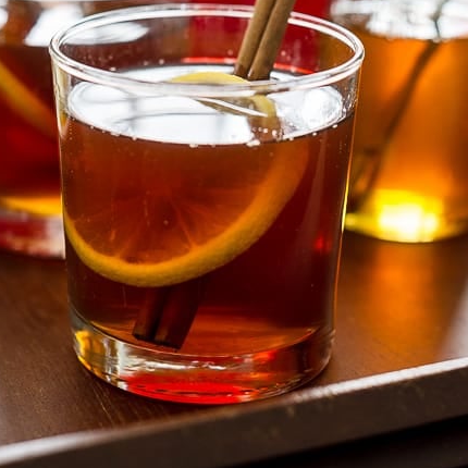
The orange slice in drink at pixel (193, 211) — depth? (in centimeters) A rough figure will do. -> Approx. 51 cm.
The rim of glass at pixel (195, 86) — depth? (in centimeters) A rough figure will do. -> Approx. 50 cm.
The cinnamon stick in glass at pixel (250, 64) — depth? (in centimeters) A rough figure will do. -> Approx. 54 cm.
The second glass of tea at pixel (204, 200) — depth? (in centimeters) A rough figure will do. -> Approx. 51 cm.
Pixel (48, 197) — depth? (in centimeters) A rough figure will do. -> Approx. 62 cm.
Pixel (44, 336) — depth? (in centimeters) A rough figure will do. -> Approx. 57 cm.
